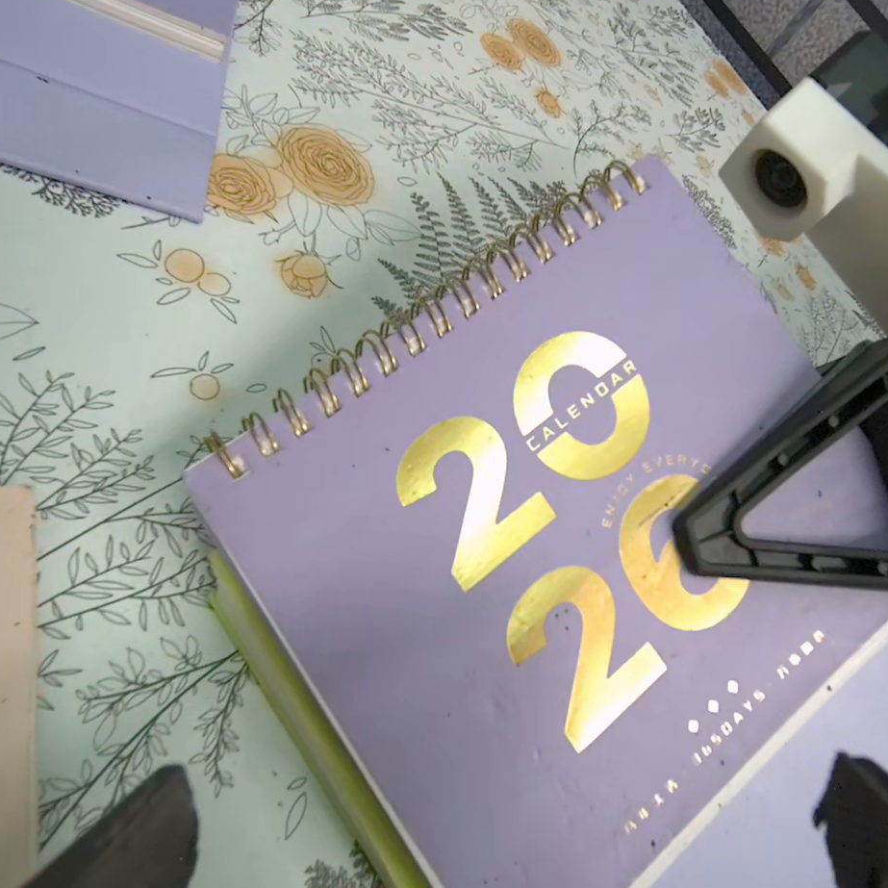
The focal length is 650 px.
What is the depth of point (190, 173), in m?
0.224
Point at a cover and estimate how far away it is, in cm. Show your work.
Location: (557, 692)
Endpoints: (421, 330), (730, 789)
Apparent span = sqrt((730 - 421)^2 + (789 - 330)^2) = 553 px
Real span: about 13.1 cm
Distance = focal length * real span / apparent span = 650 * 13.1 / 553 = 15.4 cm
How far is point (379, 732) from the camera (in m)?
0.146
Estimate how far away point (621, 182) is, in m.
0.183
